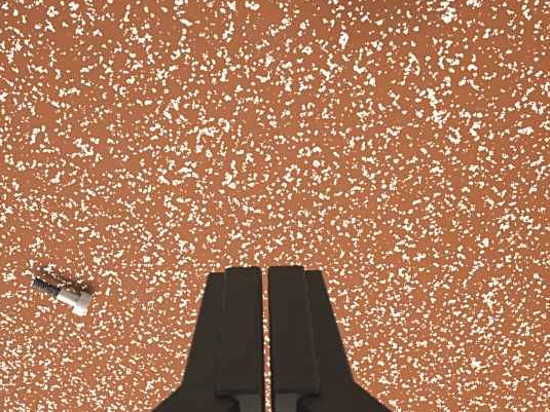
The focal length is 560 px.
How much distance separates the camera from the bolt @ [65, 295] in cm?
About 22 centimetres.

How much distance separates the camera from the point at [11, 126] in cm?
About 20 centimetres.

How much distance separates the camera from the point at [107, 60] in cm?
About 18 centimetres.

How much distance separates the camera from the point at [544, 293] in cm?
About 23 centimetres.

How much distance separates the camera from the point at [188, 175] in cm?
About 20 centimetres.

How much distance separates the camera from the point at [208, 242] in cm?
About 22 centimetres.

